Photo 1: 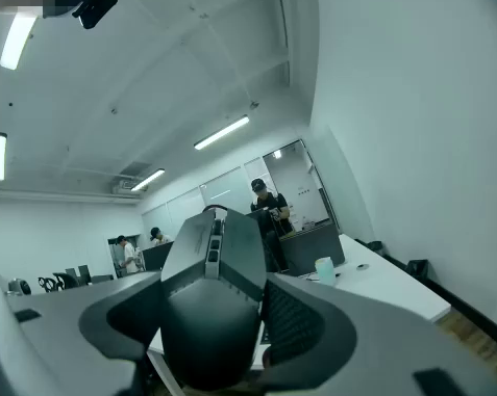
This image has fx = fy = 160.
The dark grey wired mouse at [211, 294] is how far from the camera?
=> 8 centimeters
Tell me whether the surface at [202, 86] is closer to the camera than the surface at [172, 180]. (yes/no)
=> yes
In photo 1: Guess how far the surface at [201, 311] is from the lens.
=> 8 centimeters
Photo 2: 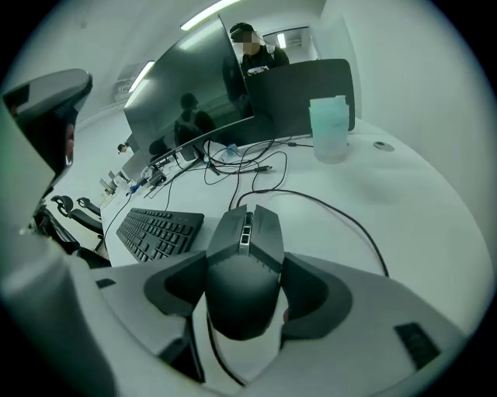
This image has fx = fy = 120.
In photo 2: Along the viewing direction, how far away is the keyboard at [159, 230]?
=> 19 centimeters
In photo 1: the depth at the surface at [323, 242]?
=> 84 centimeters
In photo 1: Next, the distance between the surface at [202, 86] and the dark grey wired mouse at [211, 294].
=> 306 centimeters
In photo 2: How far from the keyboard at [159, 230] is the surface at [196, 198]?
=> 13 centimeters
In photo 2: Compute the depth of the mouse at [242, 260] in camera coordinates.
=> 7 centimeters
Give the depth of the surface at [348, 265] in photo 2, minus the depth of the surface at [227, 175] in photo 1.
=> -339 centimeters
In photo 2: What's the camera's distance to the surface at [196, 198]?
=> 30 centimeters
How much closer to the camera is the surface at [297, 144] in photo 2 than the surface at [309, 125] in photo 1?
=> 267 centimeters
